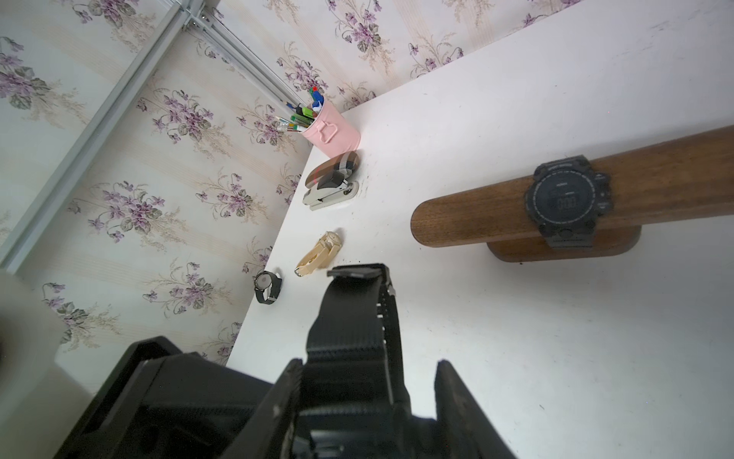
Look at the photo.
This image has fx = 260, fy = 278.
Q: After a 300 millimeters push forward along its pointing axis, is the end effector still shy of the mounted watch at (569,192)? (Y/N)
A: N.
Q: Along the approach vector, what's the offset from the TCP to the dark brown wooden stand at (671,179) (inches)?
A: 4.0 inches.
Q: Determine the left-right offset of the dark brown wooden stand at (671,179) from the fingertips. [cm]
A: Right by 19.4 centimeters.
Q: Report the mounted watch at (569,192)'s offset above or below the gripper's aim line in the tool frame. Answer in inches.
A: Up by 1.0 inches.
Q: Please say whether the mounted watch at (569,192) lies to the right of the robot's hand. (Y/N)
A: Y.
